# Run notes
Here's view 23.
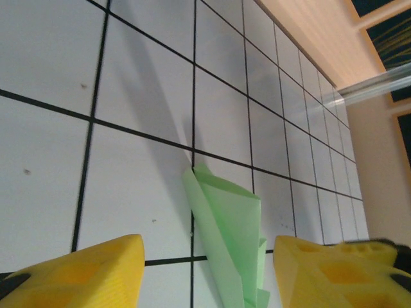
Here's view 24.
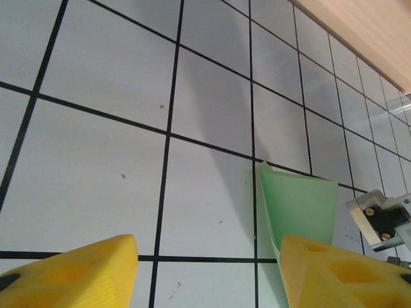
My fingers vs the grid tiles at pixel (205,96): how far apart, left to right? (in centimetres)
Maybe 0.1 centimeters left.
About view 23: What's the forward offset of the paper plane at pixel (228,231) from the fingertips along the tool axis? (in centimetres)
Estimated 8.7 centimeters.
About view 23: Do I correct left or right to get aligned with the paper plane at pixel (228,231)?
Right for the paper plane at pixel (228,231).
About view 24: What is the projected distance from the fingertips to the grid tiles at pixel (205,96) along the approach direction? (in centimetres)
18.7 centimeters or so.
